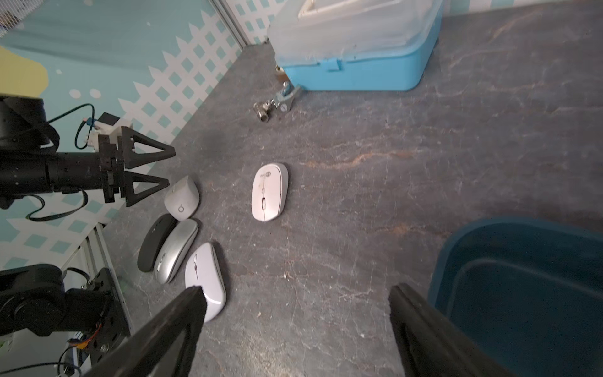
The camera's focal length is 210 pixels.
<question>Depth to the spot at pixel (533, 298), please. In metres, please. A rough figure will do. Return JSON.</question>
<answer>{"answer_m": 0.17}</answer>
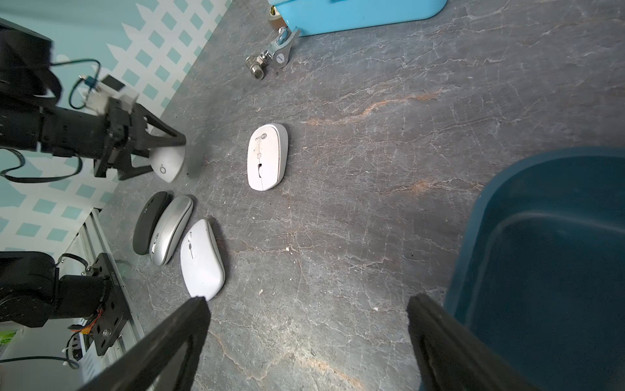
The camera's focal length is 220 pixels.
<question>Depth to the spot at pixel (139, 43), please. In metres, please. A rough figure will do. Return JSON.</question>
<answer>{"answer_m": 0.57}</answer>
